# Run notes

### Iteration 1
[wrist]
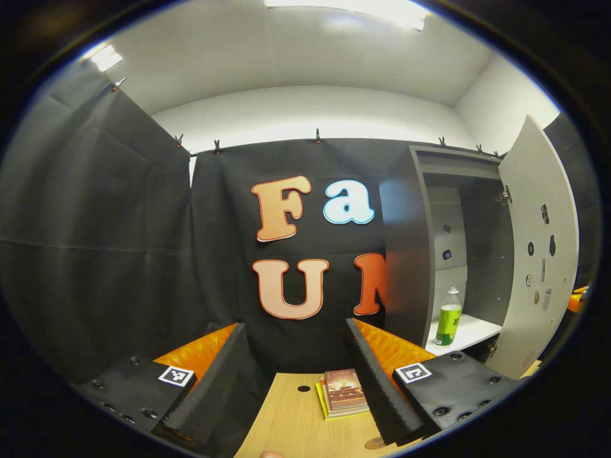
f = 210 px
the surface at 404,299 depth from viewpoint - 56.9 centimetres
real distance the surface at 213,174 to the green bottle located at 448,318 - 124.3 centimetres

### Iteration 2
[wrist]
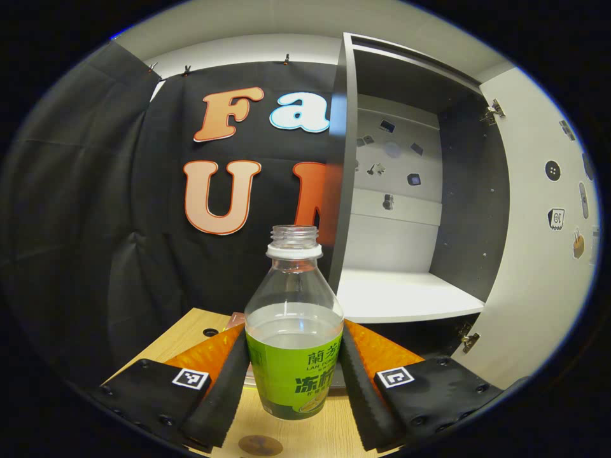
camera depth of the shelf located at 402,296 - 35.8 centimetres
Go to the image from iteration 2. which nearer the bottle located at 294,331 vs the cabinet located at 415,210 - the bottle
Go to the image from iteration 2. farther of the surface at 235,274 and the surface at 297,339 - the surface at 235,274
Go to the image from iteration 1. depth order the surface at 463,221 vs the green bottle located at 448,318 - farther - the surface at 463,221
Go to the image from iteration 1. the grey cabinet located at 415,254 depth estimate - 50.4 centimetres
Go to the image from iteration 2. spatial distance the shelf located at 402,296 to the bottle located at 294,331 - 34.5 centimetres
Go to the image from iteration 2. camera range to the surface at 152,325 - 66.7 centimetres
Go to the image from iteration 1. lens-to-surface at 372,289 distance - 82.0 centimetres
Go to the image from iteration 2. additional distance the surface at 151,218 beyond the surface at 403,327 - 19.8 centimetres
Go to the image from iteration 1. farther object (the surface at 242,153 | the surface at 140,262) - the surface at 242,153
